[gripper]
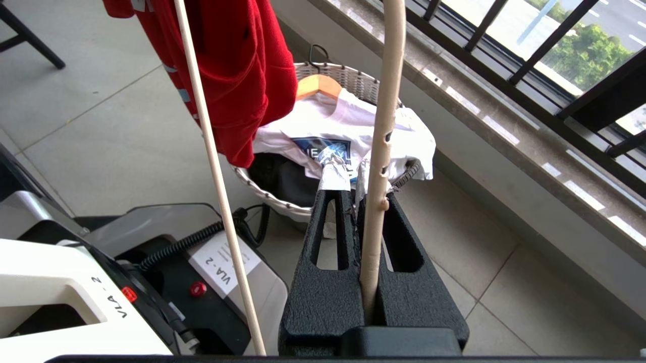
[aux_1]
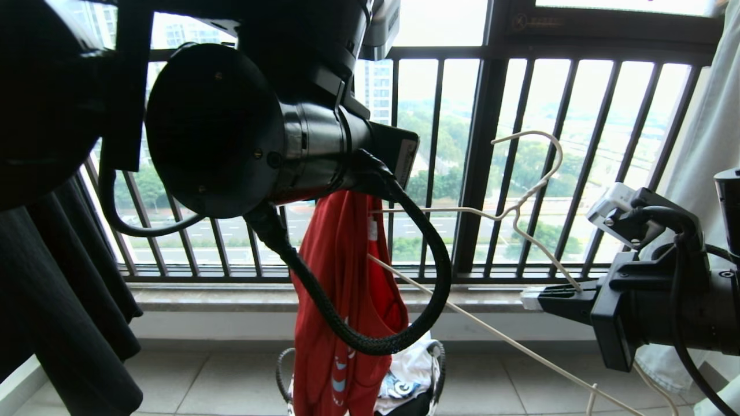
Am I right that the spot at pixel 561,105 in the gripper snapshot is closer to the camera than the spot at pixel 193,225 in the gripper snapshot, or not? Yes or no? no
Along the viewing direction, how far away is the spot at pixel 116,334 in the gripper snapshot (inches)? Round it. 12
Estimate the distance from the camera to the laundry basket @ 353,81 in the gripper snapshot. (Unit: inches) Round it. 29
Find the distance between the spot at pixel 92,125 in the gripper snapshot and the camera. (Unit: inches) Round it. 39
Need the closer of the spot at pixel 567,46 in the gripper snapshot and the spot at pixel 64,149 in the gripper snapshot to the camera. spot at pixel 567,46 in the gripper snapshot
